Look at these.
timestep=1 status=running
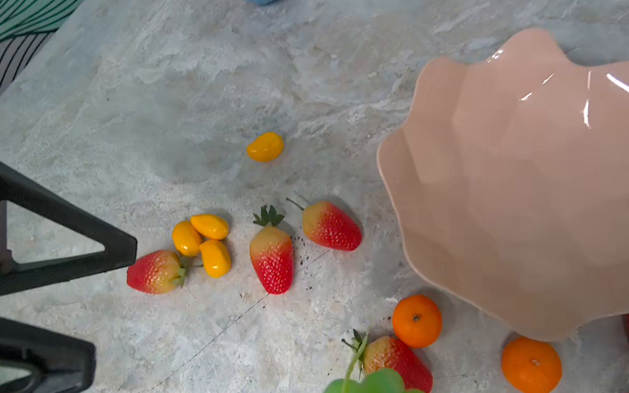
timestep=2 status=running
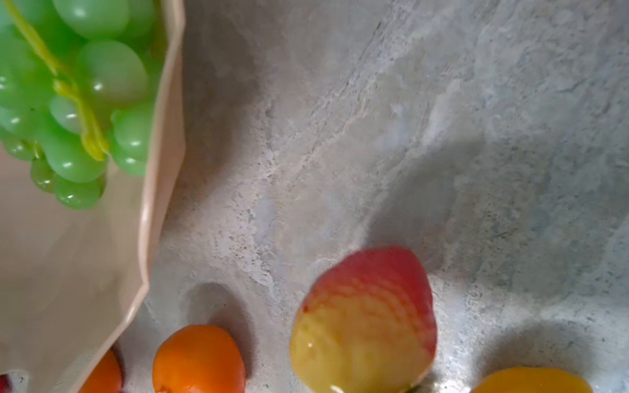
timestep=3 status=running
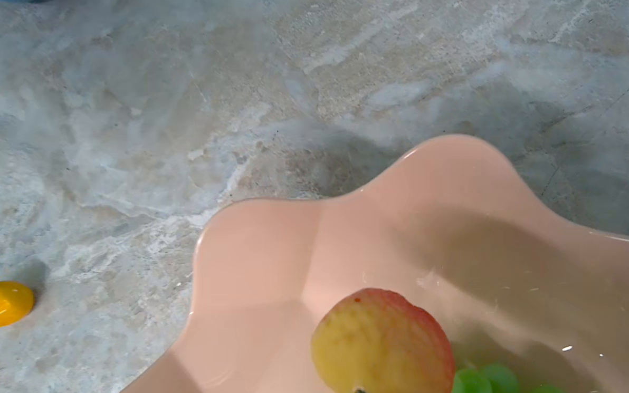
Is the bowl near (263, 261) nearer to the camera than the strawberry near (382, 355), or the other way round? The strawberry
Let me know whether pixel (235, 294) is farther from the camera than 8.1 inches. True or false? False
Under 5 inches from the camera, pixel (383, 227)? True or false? False
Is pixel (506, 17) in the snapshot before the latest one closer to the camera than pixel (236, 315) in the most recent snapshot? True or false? True
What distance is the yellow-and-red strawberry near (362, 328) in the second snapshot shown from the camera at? 3.3 inches
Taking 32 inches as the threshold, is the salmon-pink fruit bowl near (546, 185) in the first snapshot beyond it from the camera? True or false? False
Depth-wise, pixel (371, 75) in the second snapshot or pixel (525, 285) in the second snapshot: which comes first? Pixel (525, 285) in the second snapshot
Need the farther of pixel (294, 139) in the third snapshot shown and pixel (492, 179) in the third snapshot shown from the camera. Pixel (294, 139) in the third snapshot shown
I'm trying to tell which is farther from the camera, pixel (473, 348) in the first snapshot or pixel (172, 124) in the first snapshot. Pixel (172, 124) in the first snapshot
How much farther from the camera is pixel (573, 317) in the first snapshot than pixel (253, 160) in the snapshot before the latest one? 3.1 inches
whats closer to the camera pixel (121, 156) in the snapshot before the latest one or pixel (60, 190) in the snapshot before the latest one Pixel (121, 156) in the snapshot before the latest one
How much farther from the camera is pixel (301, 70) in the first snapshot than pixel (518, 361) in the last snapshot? 11.7 inches
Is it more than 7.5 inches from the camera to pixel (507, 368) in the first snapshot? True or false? True
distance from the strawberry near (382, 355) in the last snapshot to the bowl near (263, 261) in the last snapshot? 3.3 inches
